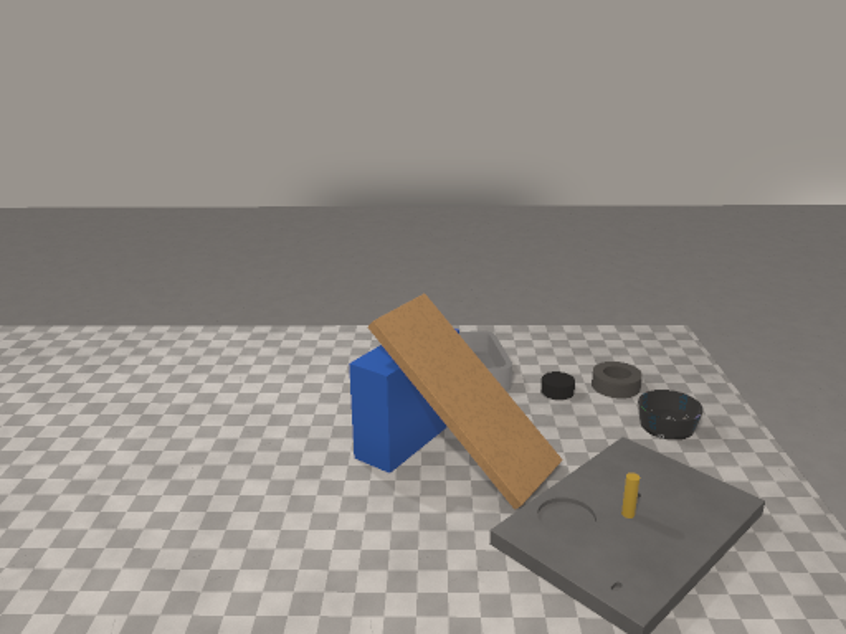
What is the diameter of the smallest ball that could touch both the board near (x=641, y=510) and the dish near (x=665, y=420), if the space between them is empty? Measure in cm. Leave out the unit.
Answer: 4
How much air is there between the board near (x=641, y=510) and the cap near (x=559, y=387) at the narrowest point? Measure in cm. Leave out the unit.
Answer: 11
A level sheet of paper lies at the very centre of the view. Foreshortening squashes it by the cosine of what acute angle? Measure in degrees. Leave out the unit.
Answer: 66
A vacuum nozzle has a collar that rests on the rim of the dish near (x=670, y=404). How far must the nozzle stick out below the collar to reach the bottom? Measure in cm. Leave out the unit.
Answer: 2
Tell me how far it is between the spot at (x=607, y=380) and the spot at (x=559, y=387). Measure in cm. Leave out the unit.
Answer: 6
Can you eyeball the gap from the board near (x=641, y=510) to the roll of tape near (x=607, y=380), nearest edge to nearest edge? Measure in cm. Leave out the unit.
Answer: 10
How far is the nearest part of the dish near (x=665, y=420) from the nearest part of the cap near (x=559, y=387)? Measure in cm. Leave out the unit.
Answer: 8
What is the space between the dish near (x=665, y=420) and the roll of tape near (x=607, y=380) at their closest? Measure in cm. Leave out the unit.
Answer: 3
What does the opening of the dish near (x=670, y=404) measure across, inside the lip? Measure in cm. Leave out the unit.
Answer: 6
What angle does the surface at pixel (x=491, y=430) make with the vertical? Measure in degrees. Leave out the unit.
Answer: 50
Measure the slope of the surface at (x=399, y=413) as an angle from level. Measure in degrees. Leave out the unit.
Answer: 90
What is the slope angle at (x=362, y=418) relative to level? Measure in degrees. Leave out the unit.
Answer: 90
